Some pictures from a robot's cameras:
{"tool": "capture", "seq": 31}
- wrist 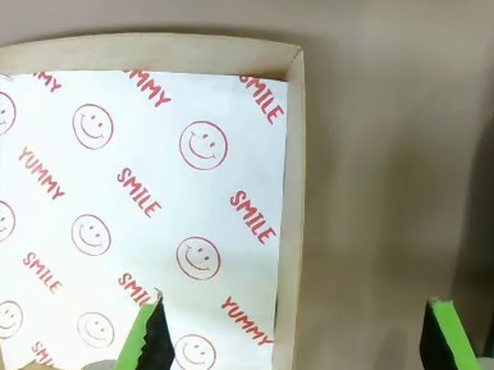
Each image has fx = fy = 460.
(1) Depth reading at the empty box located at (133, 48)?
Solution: 14 centimetres
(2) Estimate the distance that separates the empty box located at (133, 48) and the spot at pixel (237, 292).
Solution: 10 centimetres
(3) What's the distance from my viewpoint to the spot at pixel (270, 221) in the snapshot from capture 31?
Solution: 16 centimetres
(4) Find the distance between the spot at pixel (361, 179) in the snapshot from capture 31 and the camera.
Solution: 16 centimetres
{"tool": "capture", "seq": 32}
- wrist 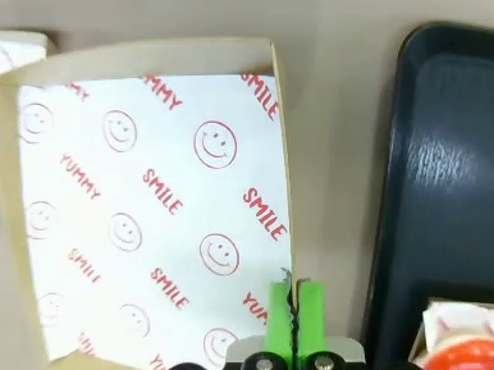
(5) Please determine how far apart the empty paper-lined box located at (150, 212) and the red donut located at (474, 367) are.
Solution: 26 centimetres
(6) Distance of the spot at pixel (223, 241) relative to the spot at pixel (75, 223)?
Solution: 7 centimetres
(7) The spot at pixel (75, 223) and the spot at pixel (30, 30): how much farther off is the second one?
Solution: 15 centimetres
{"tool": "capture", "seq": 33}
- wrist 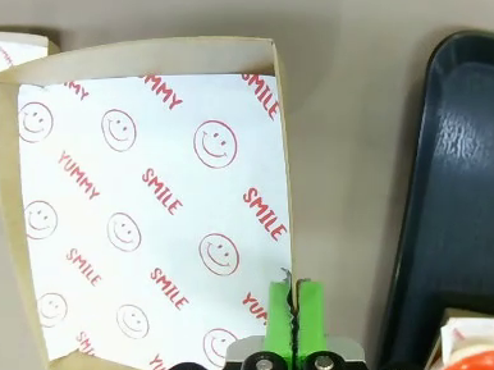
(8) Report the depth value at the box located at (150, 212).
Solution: 18 centimetres
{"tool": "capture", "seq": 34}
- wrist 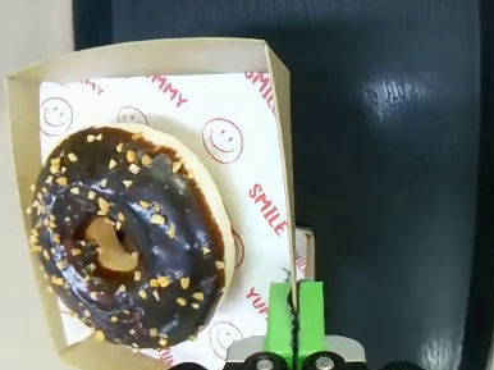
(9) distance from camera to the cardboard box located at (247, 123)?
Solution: 16 centimetres
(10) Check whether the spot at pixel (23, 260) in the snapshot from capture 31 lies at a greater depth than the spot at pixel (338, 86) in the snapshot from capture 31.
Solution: yes
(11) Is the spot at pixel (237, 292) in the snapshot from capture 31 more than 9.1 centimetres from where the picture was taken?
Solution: yes
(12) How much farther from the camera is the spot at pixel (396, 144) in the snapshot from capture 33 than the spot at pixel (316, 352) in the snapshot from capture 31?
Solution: 13 centimetres
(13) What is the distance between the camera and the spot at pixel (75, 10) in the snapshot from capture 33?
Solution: 32 centimetres
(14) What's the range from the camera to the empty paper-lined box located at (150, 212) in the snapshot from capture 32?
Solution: 18 centimetres
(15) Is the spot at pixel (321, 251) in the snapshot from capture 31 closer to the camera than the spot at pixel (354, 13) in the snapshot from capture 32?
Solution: yes
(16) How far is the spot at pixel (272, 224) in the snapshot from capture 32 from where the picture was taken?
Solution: 16 centimetres
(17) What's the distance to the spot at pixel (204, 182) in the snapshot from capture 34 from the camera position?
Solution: 15 centimetres
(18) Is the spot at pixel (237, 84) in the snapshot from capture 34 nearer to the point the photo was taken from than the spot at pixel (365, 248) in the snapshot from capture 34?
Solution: yes
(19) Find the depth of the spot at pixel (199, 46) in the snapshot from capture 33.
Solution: 15 centimetres
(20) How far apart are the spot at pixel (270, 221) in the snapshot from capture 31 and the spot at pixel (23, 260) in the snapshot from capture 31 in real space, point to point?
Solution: 11 centimetres
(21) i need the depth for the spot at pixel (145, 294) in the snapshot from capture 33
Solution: 19 centimetres
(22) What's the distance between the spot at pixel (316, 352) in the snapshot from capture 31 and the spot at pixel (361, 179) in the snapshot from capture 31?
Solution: 7 centimetres
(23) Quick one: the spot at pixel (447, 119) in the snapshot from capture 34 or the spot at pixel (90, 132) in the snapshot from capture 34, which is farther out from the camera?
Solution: the spot at pixel (447, 119) in the snapshot from capture 34
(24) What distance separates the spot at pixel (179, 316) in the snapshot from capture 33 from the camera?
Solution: 19 centimetres
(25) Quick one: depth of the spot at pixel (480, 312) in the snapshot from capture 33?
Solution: 33 centimetres
